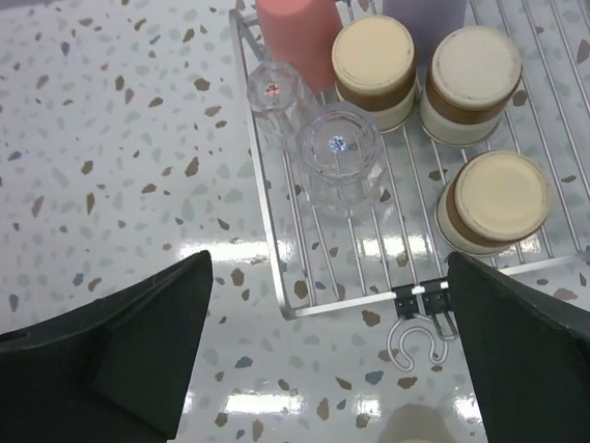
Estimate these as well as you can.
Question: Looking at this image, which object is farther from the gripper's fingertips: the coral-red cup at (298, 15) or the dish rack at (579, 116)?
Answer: dish rack

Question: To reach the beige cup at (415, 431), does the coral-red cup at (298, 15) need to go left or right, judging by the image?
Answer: right

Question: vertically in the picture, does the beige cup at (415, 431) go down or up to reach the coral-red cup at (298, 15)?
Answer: up

